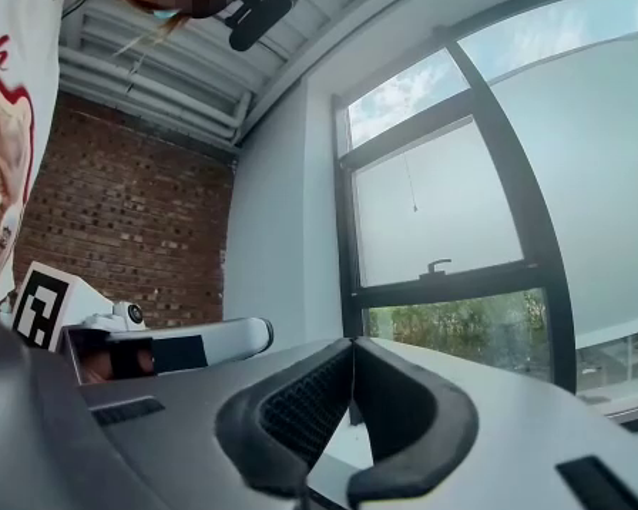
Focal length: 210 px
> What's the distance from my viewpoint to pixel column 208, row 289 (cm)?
171.9 centimetres
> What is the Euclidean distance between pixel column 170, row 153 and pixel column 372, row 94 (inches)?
68.9 inches
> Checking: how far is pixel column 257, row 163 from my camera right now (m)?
1.646 metres
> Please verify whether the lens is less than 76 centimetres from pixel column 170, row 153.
no
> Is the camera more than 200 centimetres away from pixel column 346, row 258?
no
